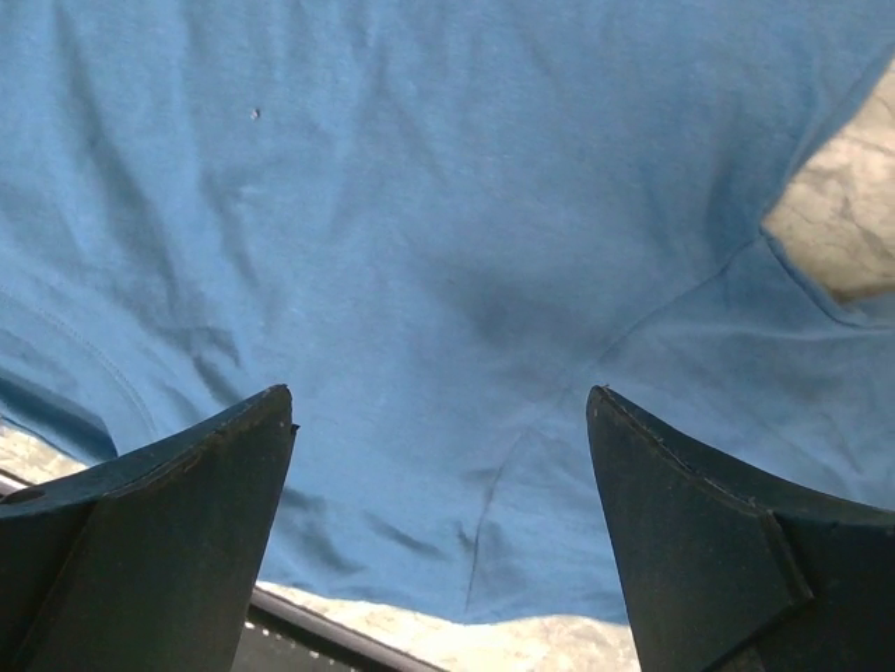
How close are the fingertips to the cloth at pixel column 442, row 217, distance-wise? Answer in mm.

72

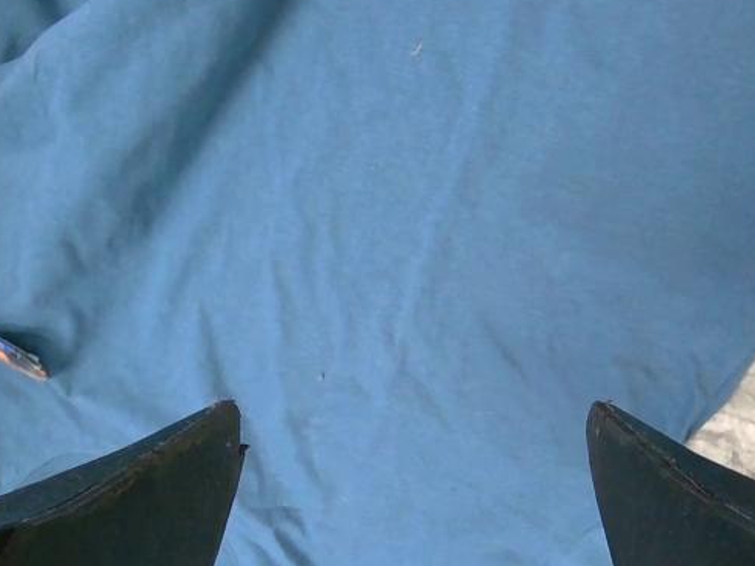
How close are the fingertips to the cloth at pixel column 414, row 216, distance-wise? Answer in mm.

134

